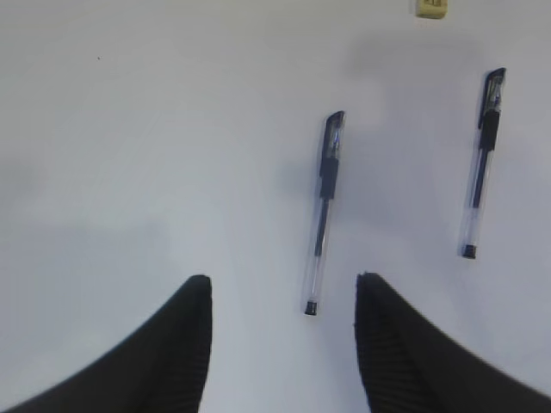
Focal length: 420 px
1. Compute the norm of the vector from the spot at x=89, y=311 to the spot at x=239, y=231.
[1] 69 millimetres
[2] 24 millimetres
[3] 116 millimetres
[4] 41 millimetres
3
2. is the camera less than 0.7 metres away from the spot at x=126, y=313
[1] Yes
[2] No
1
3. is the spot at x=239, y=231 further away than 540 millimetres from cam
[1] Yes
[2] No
2
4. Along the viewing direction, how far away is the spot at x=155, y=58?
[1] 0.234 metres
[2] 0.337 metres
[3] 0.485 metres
2
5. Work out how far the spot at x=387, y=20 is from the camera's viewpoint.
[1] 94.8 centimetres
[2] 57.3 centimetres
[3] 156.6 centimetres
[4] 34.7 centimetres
4
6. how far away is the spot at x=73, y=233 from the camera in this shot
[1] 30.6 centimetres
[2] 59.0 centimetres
1
